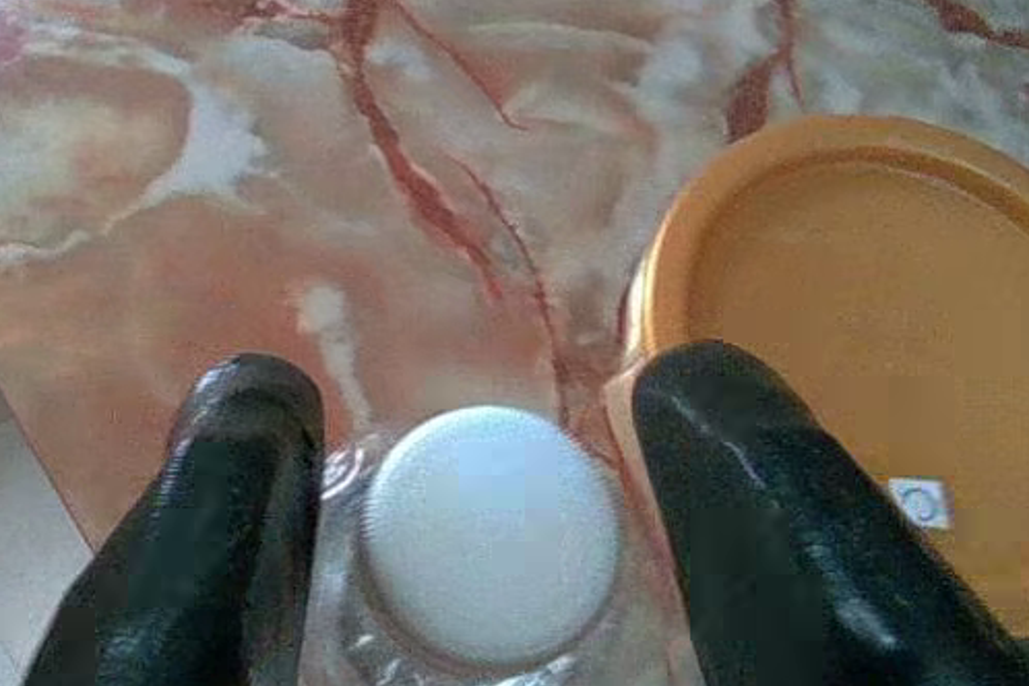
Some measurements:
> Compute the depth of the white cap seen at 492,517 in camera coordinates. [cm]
8.8 centimeters
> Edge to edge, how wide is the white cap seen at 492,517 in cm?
2.7 centimeters
